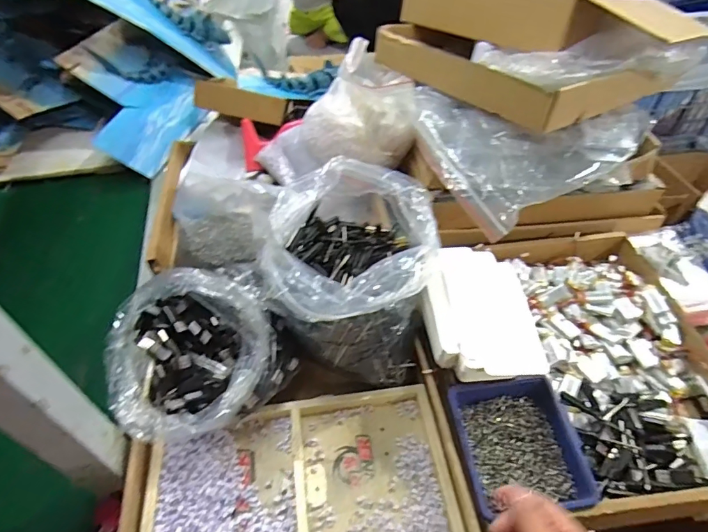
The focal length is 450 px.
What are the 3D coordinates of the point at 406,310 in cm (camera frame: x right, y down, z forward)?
(6.2, 5.2, 52.4)

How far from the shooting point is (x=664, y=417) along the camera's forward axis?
1.766 ft

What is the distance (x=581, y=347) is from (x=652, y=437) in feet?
0.403

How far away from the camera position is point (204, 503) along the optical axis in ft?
1.576

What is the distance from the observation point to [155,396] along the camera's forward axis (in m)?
0.530

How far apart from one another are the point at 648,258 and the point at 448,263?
13.45 inches

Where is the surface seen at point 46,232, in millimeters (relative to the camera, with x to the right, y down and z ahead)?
(-573, -63, 832)

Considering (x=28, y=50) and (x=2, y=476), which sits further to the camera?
(x=28, y=50)

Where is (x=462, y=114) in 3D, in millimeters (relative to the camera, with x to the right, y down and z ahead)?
(164, -228, 675)

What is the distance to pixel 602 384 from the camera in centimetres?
55.2

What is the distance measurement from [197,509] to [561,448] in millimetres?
398

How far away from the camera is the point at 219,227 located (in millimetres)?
673

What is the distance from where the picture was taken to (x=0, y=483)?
527 mm

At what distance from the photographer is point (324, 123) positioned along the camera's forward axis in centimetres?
72.2

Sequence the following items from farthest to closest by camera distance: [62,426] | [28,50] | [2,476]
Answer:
[28,50]
[2,476]
[62,426]

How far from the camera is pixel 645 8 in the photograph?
2.433 ft

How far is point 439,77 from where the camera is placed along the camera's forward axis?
70.9 cm

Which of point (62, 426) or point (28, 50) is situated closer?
point (62, 426)

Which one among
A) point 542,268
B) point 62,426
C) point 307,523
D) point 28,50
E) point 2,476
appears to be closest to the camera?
point 62,426

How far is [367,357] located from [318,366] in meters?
0.095

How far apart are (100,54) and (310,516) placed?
3.018 feet

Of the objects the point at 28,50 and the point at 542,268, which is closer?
the point at 542,268

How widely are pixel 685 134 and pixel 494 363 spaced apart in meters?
1.550
